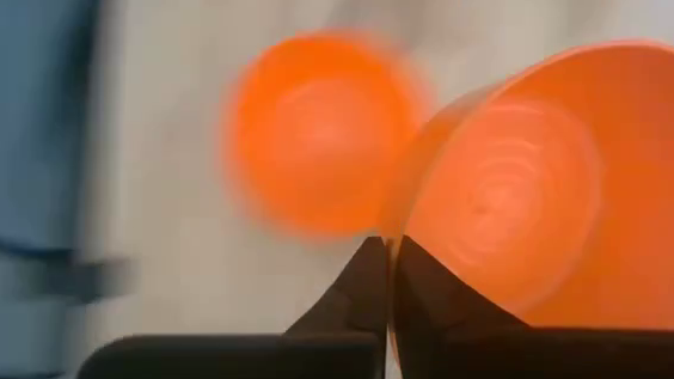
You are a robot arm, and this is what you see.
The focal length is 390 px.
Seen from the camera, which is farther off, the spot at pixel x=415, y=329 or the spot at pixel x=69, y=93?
The spot at pixel x=69, y=93.

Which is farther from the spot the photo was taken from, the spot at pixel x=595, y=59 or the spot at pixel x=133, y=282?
The spot at pixel x=133, y=282.

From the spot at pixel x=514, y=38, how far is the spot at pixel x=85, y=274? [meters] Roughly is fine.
0.33 metres.

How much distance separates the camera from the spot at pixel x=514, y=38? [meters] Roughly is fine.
0.27 metres.

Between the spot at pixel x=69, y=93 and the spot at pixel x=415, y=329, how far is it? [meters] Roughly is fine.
0.27 metres.

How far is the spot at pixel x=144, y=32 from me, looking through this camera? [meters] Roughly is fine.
0.25 metres.

